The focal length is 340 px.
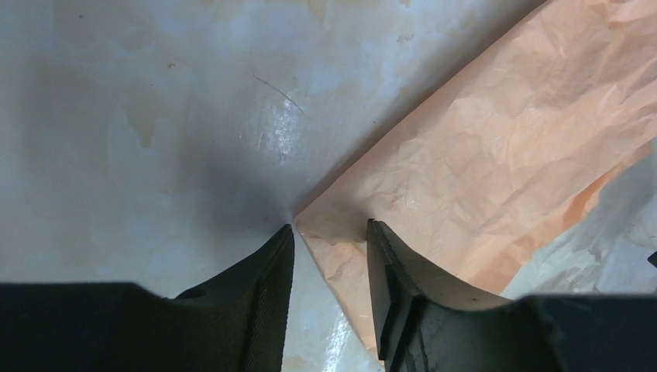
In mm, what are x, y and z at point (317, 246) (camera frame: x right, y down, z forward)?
(-8, 28, 157)

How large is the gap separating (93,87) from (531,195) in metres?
0.22

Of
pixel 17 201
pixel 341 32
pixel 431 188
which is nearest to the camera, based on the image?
pixel 17 201

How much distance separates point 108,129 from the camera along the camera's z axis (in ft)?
0.34

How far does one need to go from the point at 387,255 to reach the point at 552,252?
27.8cm

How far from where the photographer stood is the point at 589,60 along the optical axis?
17.7 centimetres

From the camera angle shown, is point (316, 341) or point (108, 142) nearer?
point (108, 142)

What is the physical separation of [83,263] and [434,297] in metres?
0.12

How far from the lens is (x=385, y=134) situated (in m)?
0.16

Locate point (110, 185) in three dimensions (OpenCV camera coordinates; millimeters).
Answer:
(-74, 0, 110)

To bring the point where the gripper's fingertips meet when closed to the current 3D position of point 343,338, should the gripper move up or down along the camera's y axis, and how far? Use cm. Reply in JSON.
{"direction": "down", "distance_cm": 6.9}

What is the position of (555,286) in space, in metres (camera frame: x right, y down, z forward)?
(0.224, 0.101, 0.335)

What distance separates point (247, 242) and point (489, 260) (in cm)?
15.5

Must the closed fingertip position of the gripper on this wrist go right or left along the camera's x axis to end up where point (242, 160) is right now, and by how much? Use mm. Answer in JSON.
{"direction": "left", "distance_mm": 36}

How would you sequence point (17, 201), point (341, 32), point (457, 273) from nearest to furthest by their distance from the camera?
1. point (17, 201)
2. point (341, 32)
3. point (457, 273)

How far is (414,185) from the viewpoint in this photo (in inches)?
6.47

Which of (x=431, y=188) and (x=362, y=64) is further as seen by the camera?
(x=431, y=188)

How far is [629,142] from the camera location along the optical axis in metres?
0.20

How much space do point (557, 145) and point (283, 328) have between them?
0.587ft

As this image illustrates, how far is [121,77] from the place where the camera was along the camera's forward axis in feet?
0.34

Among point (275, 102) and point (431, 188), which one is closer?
point (275, 102)

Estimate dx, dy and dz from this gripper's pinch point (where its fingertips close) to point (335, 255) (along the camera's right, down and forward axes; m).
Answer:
(0.001, 0.015, 0.014)

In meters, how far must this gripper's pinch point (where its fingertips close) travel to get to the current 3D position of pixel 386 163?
0.04

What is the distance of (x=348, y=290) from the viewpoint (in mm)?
177

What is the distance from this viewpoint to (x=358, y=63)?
0.14 meters

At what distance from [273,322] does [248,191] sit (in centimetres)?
5.9

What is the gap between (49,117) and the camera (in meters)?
0.10
